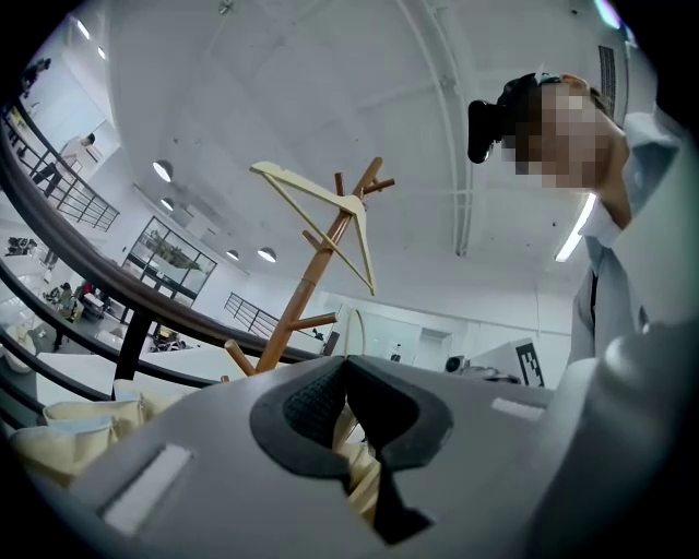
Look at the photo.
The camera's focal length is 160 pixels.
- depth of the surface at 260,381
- The range from the camera to the surface at 260,381 is 0.07 m.
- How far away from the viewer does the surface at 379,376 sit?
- Looking through the camera, the surface at 379,376 is about 0.08 m away.
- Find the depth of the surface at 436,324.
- The image puts the surface at 436,324 at a depth of 4.28 m.
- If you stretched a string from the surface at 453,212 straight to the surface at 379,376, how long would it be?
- The actual distance between the surface at 453,212 and the surface at 379,376 is close to 3.07 m.
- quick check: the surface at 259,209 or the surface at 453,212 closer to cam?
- In the comparison between the surface at 259,209 and the surface at 453,212, the closer to the camera is the surface at 453,212.
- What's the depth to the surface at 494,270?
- From the lens, the surface at 494,270 is about 2.55 m away.
